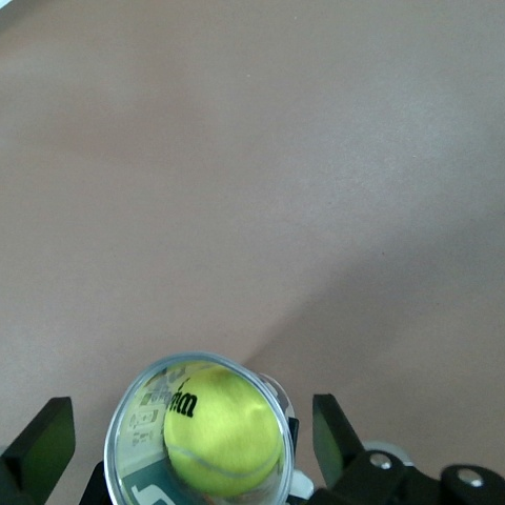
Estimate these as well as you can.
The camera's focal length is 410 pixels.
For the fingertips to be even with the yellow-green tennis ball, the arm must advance 7 mm.
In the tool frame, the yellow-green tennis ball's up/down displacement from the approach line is 21 mm down.
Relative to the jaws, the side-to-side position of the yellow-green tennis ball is 12 mm right.
